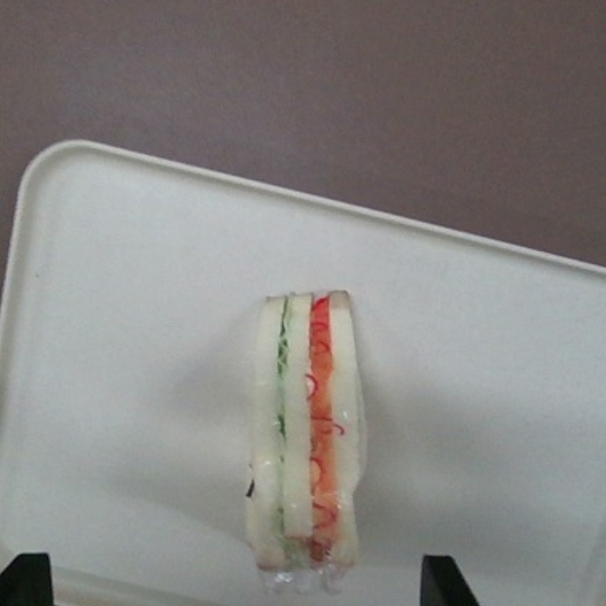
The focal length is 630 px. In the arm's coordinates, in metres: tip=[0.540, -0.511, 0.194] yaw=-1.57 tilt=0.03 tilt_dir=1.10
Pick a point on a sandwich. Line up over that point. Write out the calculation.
Sandwich: at (307, 434)
Where the gripper would land: (269, 431)
Error right in the image ≈ 0.017 m
Error up in the image ≈ 0.000 m
Image right, in the arm's axes = (cos(yaw), sin(yaw)) = (cos(-1.57), sin(-1.57)) = (0.001, -1.000)
Image up, in the arm's axes = (-sin(yaw), cos(yaw)) = (1.000, 0.001)
Move = error right × image right + error up × image up = 0.017 × (0.001, -1.000) + 0.000 × (1.000, 0.001) = (0.000, -0.017) m
Goal = tip + move = (0.540, -0.511) + (0.000, -0.017) = (0.540, -0.528) m
Length of the move = √(0.000² + (-0.017)²) = 0.017 m
Lined up before moving (within 0.02 m)? 0.017 < 0.02, so yes
